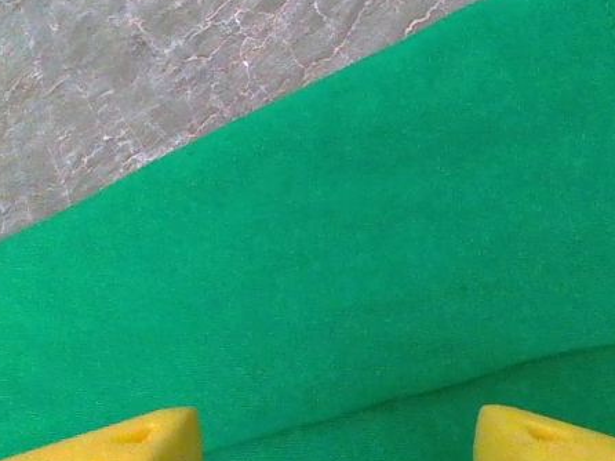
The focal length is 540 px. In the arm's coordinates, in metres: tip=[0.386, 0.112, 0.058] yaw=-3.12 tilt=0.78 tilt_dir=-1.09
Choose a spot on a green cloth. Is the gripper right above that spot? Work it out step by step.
Green cloth: at (512, 209)
Spot straight below the gripper: (402, 409)
Gap right in the image ≈ 0.028 m
Gap up in the image ≈ 0.045 m
Image right, in the arm's axes = (cos(yaw), sin(yaw)) = (cos(-3.12), sin(-3.12)) = (-1.000, -0.022)
Image up, in the arm's axes = (-sin(yaw), cos(yaw)) = (0.022, -1.000)
Move = gap right · image right + gap up · image up = 0.028 · (-1.000, -0.022) + 0.045 · (0.022, -1.000) = (-0.027, -0.046) m
Goal = tip + move = (0.386, 0.112) + (-0.027, -0.046) = (0.359, 0.066) m
Distance to move = √((-0.027)² + (-0.046)²) = 0.053 m
Lined up (within 0.02 m)? 0.053 ≥ 0.02, so no
